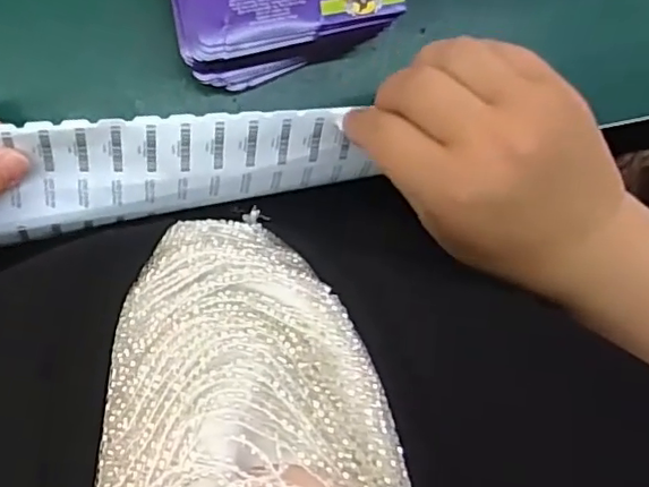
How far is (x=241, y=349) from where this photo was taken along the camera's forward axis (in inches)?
8.78

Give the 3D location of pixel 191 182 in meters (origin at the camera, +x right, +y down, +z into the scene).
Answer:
(-0.066, -0.030, 0.316)

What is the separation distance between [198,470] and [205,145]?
6.18 inches

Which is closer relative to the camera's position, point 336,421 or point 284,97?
point 336,421

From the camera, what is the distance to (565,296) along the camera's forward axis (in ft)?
0.958

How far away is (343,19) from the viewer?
0.303 meters

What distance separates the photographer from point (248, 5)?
11.59 inches

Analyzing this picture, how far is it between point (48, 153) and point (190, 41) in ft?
0.277

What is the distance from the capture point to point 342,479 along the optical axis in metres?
0.209

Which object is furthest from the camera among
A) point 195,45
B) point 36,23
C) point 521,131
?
point 36,23

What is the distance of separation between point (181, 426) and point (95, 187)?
143 millimetres

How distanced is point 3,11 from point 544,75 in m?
0.266

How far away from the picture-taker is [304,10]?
299 mm

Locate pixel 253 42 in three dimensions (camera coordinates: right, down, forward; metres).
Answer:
(-0.035, -0.093, 0.299)

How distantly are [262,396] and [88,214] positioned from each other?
5.86 inches

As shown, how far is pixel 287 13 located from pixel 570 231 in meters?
0.151

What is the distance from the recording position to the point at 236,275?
24.2 cm

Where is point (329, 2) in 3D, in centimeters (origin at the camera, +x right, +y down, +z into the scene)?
(0.0, -10.9, 29.9)

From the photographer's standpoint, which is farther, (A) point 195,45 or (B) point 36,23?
(B) point 36,23

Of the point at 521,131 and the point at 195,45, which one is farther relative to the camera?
the point at 195,45

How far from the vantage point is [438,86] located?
27.0 cm

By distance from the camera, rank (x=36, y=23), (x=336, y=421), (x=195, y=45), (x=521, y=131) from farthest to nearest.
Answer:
(x=36, y=23), (x=195, y=45), (x=521, y=131), (x=336, y=421)

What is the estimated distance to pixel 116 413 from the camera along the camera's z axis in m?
0.203
